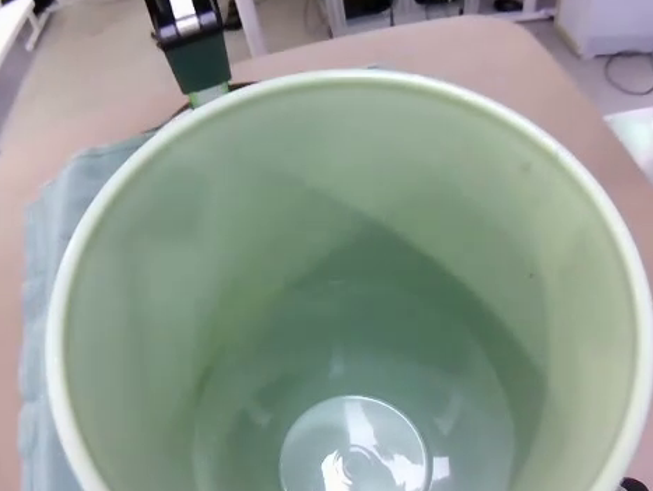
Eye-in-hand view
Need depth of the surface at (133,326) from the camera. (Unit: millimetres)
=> Its depth is about 104mm.
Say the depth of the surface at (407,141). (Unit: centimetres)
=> The depth is 11.2cm.
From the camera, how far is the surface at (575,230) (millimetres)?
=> Roughly 92mm.
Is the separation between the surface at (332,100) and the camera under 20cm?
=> yes
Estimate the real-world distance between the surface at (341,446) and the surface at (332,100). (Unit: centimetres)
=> I'd say 11.5cm.
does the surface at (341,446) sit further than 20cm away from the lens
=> no
